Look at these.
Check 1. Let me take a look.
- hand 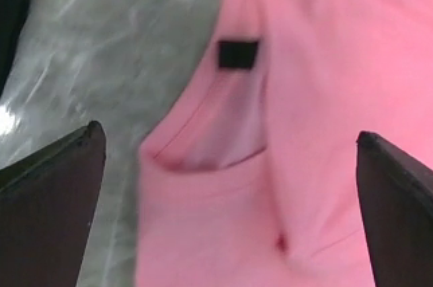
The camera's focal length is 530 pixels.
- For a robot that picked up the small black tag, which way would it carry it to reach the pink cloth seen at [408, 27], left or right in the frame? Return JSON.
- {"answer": "right"}
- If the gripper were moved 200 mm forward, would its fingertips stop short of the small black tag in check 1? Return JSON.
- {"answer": false}
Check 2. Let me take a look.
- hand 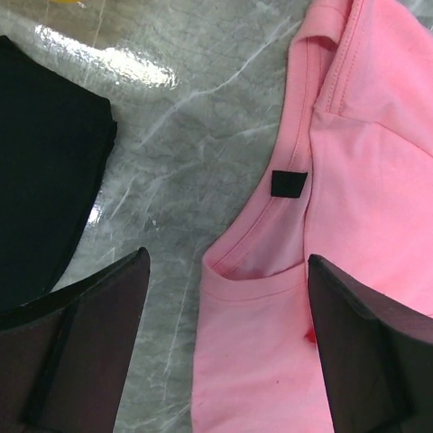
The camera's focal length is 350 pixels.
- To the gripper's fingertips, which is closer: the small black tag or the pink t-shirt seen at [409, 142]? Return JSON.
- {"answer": "small black tag"}
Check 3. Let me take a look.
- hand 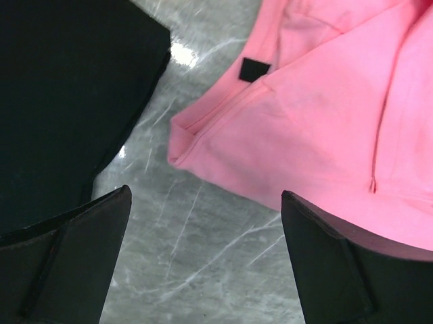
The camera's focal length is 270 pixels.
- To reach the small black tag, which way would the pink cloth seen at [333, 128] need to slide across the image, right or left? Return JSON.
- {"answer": "left"}
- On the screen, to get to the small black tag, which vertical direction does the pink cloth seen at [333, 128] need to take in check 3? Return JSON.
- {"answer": "up"}
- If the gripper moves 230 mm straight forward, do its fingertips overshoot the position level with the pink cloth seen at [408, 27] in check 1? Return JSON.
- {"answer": true}
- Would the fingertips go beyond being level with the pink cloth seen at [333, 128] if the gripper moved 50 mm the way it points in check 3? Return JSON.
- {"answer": false}
